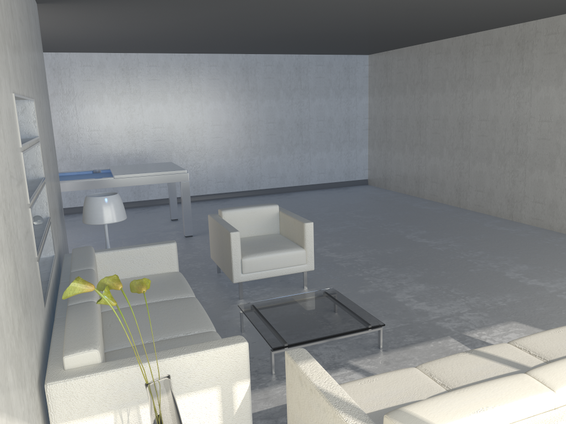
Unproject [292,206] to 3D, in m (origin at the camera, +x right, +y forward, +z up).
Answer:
(0.16, 7.97, 0.09)

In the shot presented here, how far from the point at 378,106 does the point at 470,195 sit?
110 inches

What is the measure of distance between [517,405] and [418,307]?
236cm

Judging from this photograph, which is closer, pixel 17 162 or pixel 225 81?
pixel 17 162

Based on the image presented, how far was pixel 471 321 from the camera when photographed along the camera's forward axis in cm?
359

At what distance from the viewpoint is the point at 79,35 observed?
19.3 ft

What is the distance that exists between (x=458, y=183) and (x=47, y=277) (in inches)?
243

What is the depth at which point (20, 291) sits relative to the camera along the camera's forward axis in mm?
1712

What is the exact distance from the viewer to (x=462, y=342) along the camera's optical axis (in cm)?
328

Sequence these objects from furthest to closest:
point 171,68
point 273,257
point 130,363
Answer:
point 171,68
point 273,257
point 130,363

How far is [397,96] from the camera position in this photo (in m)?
8.61

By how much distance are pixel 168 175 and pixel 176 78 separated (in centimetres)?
279

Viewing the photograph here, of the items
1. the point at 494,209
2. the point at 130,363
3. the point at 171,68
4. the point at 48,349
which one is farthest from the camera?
the point at 171,68

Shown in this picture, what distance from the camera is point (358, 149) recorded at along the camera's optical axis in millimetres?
9630

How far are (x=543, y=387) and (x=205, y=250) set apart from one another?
14.3ft

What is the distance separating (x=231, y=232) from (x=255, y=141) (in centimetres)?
503

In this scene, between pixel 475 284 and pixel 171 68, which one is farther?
pixel 171 68

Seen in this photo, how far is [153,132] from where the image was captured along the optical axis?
8143 millimetres

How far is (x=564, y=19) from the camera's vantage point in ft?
18.1

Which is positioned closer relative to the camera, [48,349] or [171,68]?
[48,349]

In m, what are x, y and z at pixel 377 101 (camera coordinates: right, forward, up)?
(1.77, 9.22, 2.07)

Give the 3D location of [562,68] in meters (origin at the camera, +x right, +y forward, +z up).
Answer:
(3.20, 5.61, 1.64)

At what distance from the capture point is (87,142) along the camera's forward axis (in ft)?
25.6
